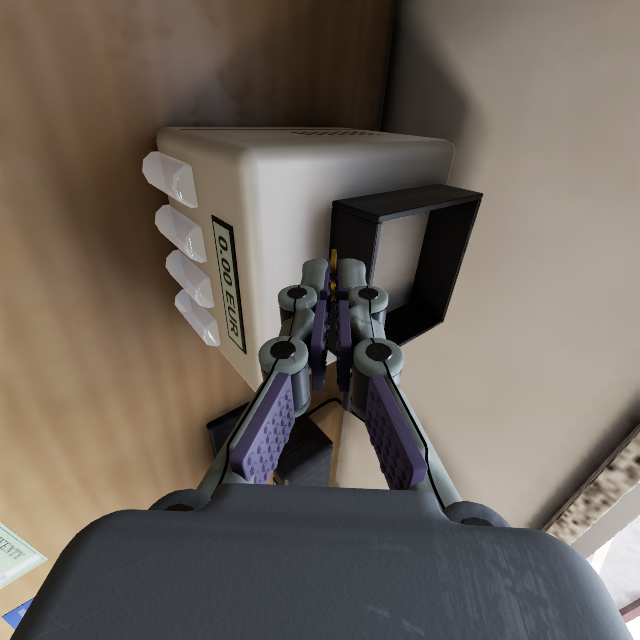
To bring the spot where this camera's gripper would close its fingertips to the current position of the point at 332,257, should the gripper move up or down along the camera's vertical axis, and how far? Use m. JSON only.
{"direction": "up", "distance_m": 0.019}

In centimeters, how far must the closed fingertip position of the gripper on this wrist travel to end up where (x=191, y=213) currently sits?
15.3

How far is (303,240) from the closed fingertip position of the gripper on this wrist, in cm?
7.8

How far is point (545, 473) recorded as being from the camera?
1.228ft

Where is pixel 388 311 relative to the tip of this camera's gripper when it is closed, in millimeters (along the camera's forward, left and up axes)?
(171, -61, -1)

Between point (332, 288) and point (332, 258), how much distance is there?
0.044 feet

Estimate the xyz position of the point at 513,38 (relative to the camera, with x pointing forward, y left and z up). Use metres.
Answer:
(0.270, -0.163, 0.237)

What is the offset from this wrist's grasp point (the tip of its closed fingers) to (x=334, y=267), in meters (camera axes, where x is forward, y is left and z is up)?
(0.003, -0.001, 0.014)

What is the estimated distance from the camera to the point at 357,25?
0.32 meters

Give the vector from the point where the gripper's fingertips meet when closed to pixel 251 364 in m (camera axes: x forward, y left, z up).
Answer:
(0.099, 0.057, -0.042)

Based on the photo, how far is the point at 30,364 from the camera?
271 millimetres

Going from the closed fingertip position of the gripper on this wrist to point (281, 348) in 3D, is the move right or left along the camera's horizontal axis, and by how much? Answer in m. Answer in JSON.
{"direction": "left", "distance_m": 0.017}

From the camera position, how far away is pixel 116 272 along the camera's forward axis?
28.0 cm

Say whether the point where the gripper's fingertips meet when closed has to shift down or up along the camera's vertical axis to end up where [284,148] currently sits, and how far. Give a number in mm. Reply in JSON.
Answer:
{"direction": "up", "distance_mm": 83}

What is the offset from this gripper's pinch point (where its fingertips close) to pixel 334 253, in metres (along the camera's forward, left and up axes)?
(0.007, -0.001, 0.021)

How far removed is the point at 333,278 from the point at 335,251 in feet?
0.05

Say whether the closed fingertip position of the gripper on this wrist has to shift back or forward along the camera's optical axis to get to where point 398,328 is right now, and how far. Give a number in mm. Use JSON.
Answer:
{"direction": "forward", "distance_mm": 149}

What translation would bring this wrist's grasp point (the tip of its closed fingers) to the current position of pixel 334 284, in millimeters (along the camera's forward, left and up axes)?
(5, -1, 7)

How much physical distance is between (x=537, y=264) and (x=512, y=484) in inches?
11.38

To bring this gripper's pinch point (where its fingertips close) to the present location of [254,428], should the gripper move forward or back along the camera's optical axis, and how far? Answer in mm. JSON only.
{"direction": "back", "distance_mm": 64}
